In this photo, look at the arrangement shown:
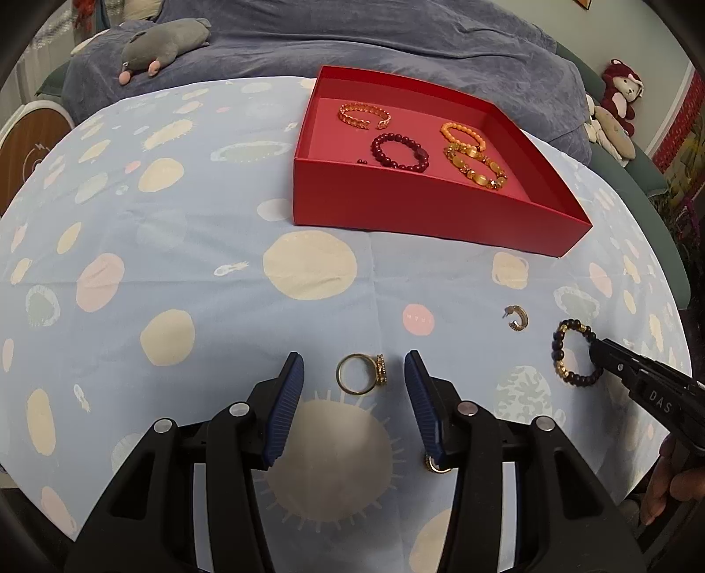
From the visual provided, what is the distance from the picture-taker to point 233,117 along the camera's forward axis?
239mm

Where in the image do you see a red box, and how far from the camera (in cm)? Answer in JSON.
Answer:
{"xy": [422, 212], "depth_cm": 15.9}

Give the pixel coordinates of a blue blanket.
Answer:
[352, 40]

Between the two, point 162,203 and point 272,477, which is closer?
point 272,477

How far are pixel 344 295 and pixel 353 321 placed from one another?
15mm

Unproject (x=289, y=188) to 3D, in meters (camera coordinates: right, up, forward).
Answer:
(-0.046, 0.071, 0.185)

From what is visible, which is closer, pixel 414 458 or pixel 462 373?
pixel 414 458

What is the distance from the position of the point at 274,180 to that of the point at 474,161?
21.4 cm

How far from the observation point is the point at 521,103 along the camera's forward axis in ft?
2.329

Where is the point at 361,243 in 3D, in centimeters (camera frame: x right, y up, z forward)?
(0.5, 2.7, 16.8)

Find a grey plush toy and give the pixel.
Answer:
[163,46]

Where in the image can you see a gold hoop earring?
(516, 318)

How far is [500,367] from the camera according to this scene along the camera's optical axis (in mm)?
139

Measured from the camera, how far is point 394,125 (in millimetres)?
267

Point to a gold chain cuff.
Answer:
[364, 115]

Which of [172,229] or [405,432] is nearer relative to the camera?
[405,432]

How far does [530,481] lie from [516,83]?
132.6 cm

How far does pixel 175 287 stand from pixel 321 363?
95mm

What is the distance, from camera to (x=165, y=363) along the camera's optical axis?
4.36 inches

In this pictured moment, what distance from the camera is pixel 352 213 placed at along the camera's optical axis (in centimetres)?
16.0

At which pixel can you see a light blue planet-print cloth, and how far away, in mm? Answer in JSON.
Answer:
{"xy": [176, 264], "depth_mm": 140}

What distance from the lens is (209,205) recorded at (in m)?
0.167

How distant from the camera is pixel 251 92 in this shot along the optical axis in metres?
0.285
